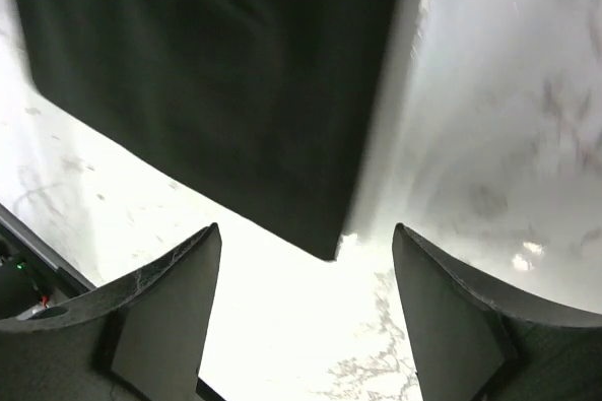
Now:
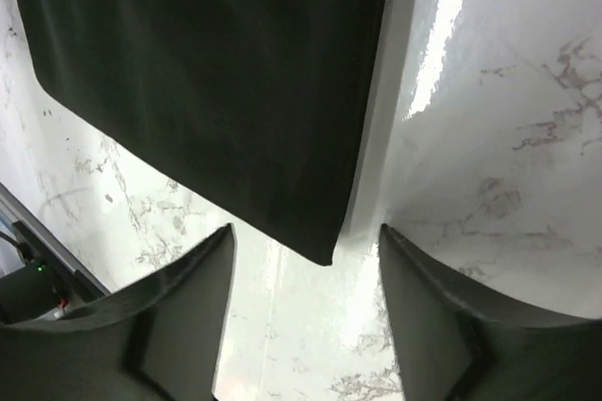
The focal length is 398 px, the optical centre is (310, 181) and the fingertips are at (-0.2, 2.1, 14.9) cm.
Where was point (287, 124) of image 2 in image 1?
[297, 134]
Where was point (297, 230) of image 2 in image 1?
[303, 228]
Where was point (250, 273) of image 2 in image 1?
[251, 267]
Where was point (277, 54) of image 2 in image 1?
[290, 72]
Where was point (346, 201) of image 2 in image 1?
[348, 204]
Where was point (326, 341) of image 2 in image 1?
[324, 329]
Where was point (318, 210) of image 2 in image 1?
[324, 211]
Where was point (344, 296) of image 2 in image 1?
[345, 288]
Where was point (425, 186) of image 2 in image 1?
[424, 192]
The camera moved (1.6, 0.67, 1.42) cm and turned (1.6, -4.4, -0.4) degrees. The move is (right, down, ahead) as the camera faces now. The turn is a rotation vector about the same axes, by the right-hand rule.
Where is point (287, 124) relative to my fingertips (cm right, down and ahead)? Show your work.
Same point in image 1: (297, 134)
Lens distortion: small
Corrected for the turn = (297, 134) rotated by (-1.6, 4.4, 0.4) degrees = (328, 145)
Shift in x = 328 − 287 = 41 px
Pixels from centre = 328 − 310 = 18 px
Depth = (focal length × move right − pixels from centre × move ahead) / shift = (398 × 1.6 − 18 × 1.42) / 41 = (636.8 − 25.56) / 41 = 611.24 / 41 = 14.9 cm
Right of the camera = (x − centre x) × depth / focal length = (287 − 310) × 14.9 / 398 = -0.9 cm
Down from the camera = (y − centre y) × depth / focal length = (124 − 181) × 14.9 / 398 = -2.1 cm
Offset = (right, down, depth) − fingertips = (-0.9, -2.1, 14.9) − (-0.2, 2.1, 14.9) = (-0.7, -4.2, 0.0) cm
Between the fingers? no
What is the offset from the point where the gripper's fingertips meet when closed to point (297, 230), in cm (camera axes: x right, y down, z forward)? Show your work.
Same point in image 1: (303, 228)
Lens distortion: small
Corrected for the turn = (303, 228) rotated by (-1.6, 4.4, 0.4) degrees = (333, 239)
Shift in x = 333 − 297 = 36 px
Pixels from centre = 333 − 310 = 23 px
Depth = (focal length × move right − pixels from centre × move ahead) / shift = (398 × 1.6 − 23 × 1.42) / 36 = (636.8 − 32.66) / 36 = 604.14 / 36 = 16.8 cm
Right of the camera = (x − centre x) × depth / focal length = (297 − 310) × 16.8 / 398 = -0.5 cm
Down from the camera = (y − centre y) × depth / focal length = (230 − 181) × 16.8 / 398 = 2.1 cm
Offset = (right, down, depth) − fingertips = (-0.5, 2.1, 16.8) − (-0.2, 2.1, 14.9) = (-0.3, 0.0, 1.9) cm
Between the fingers? maybe
